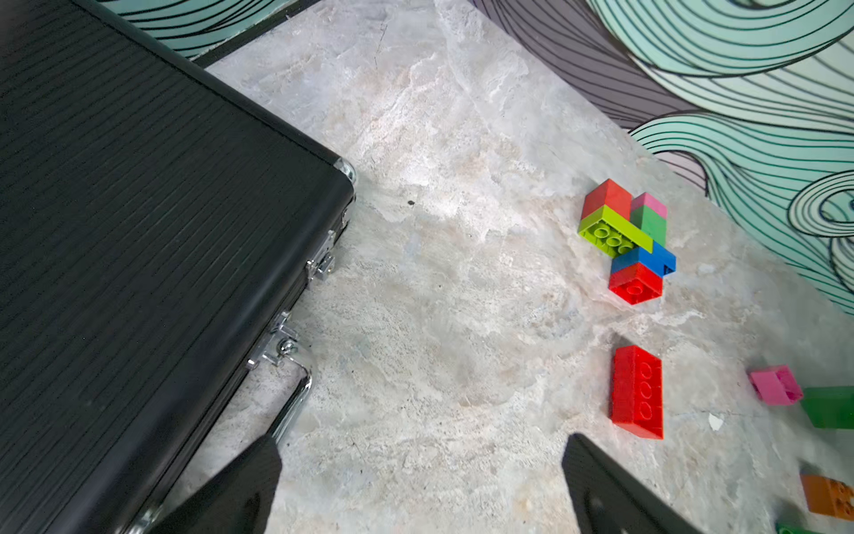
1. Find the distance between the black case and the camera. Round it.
Approx. 13 cm
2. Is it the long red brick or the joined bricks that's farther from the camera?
The joined bricks
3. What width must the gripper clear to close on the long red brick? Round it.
Approx. 4 cm
